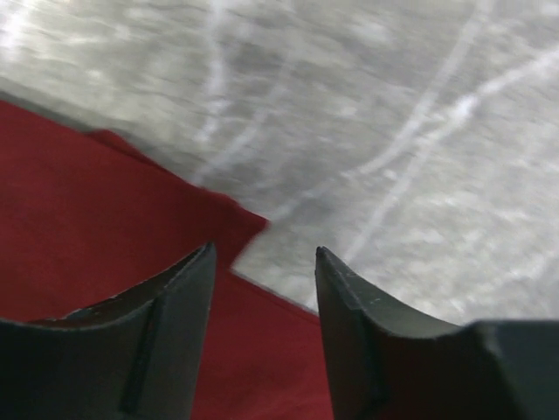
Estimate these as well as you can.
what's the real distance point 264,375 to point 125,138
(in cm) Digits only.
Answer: 17.3
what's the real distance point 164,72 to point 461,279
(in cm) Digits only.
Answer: 26.0
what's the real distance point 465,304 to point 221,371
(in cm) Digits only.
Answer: 21.3
